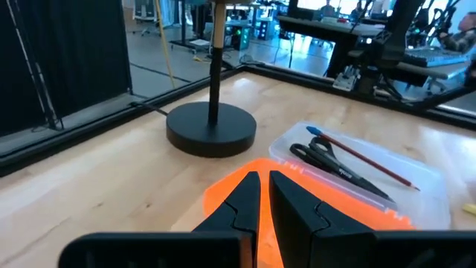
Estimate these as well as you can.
distance, fingertips to the brown pencil at pixel 369,161 = 31.4 cm
